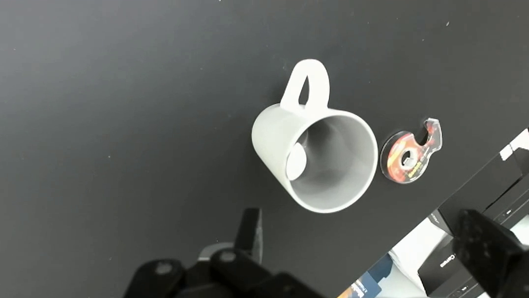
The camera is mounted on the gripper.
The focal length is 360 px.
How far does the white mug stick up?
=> Its top is 12.9cm up.
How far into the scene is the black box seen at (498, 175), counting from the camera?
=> The depth is 74.3cm.
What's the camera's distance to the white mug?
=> About 37.7cm.
